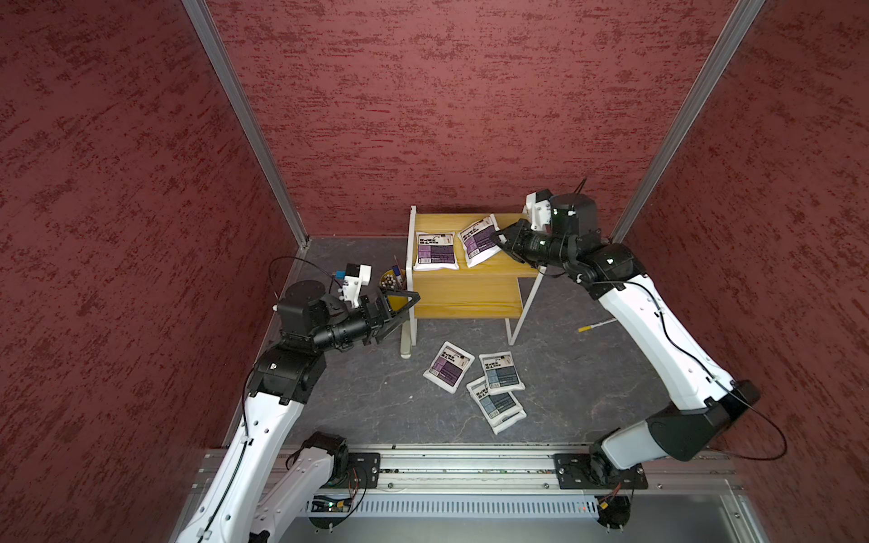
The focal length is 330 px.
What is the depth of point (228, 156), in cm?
85.1
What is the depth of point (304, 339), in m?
0.49
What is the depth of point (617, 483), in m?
0.69
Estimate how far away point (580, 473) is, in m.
0.75
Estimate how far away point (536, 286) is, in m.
0.73
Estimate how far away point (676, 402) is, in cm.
44.2
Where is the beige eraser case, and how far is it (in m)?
(406, 335), 0.932 m
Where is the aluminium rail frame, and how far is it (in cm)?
(565, 492), 73.2 cm
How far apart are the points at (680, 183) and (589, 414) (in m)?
0.71
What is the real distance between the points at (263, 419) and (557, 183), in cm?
101.8
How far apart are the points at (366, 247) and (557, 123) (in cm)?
74.8
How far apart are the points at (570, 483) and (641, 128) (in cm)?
95.7
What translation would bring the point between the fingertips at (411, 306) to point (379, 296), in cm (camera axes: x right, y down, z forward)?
-4.4, -2.6, -8.7
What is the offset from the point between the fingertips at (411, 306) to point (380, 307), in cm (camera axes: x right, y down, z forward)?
-4.2, -1.0, -9.4
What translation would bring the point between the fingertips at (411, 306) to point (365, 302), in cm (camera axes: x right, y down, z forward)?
-6.9, -1.6, -7.6
